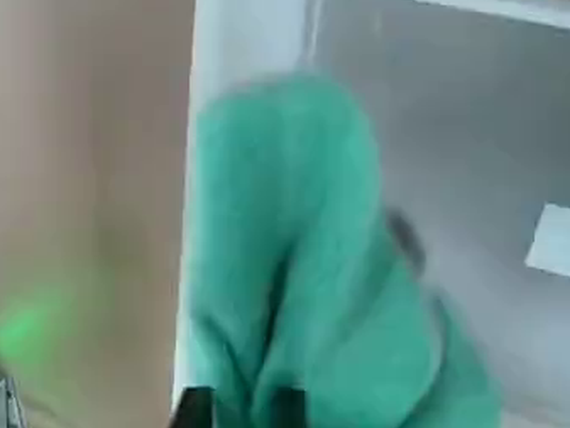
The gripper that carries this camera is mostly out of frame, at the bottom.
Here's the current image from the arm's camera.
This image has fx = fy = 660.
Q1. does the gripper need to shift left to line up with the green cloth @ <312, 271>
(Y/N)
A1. N

